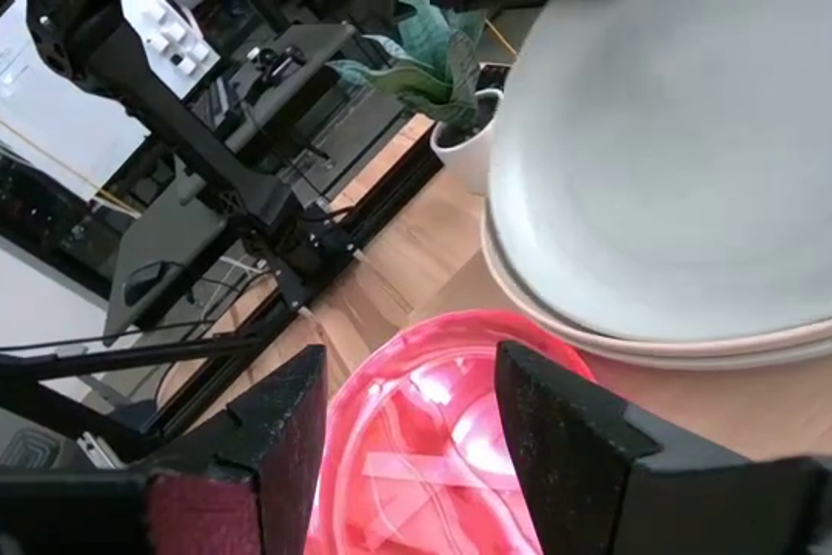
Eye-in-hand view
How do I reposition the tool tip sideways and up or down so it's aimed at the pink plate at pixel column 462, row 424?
Right: 3.7 centimetres; down: 9.4 centimetres.
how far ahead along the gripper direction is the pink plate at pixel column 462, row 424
10.4 centimetres.
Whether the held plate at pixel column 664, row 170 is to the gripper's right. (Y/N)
Y.
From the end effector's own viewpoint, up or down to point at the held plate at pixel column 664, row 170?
Up.
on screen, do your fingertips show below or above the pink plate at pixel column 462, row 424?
Above.
